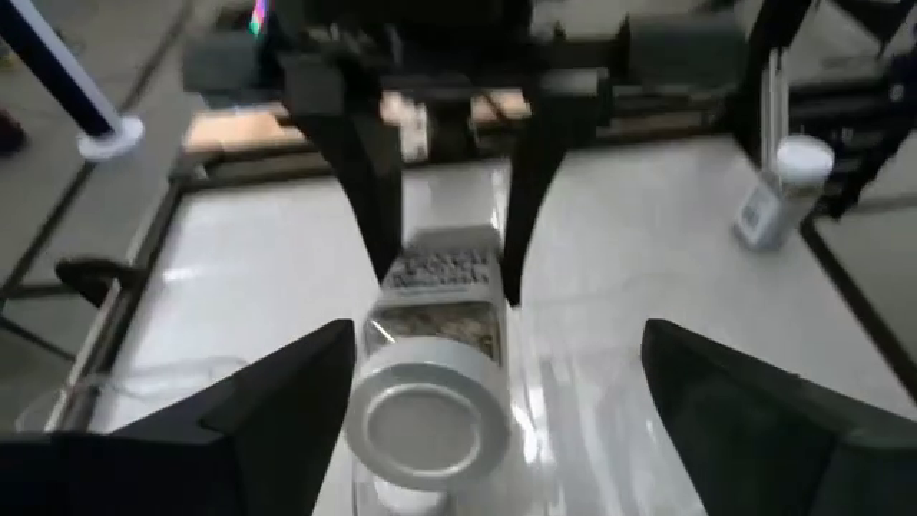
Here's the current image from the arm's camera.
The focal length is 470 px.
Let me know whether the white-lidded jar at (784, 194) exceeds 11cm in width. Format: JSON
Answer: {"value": false}
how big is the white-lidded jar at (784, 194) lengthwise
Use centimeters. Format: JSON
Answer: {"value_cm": 11.7}
